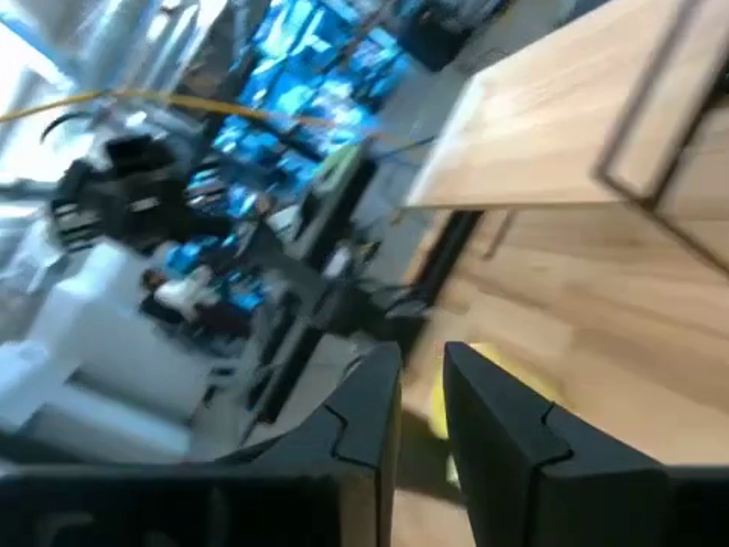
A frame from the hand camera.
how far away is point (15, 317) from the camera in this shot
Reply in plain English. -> Point (15, 317) appears at a camera distance of 166.1 in.
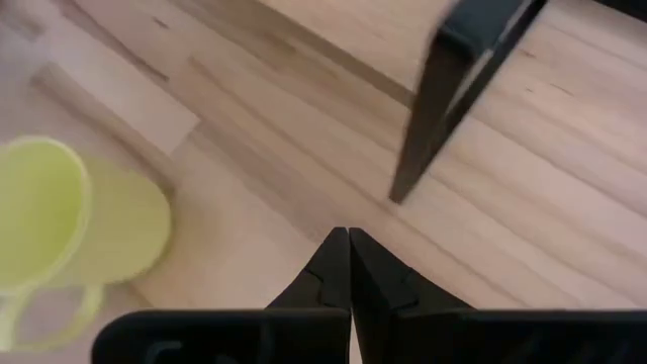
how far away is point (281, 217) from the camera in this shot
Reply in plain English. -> Point (281, 217) appears at a camera distance of 10.0 in.
